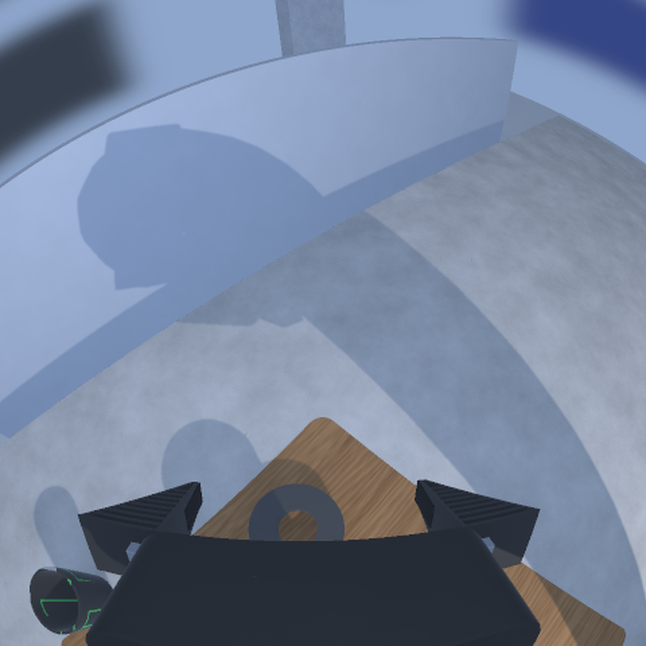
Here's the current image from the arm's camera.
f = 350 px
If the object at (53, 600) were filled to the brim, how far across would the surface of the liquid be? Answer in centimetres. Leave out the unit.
5.2
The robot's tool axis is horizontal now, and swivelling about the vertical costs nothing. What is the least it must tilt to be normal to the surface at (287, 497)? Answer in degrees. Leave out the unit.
90
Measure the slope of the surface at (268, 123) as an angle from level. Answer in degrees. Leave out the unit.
90
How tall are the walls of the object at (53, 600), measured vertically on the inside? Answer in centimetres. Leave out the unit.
5.7
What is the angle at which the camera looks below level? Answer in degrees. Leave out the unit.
54
